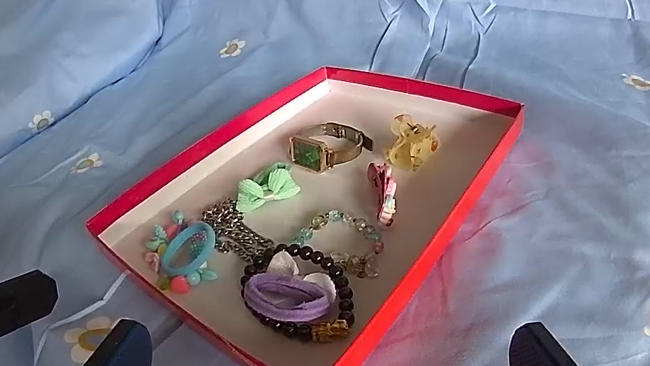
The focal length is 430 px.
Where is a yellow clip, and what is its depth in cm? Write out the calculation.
Pixel: (413, 145)
Opposite edges: (400, 171), (420, 124)
Size in the image = sqrt((420 - 400)**2 + (171 - 124)**2) = 51 px
True size ~ 3.8 cm
Distance from the camera = focal length * true size / size in the image = 430 * 3.8 / 51 = 32.0 cm
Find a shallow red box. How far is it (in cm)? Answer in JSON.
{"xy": [479, 183], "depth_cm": 26.0}
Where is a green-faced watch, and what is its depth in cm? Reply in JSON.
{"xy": [311, 153], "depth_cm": 32.2}
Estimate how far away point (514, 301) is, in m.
0.198
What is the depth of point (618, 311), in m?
0.178
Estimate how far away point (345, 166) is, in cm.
32.7
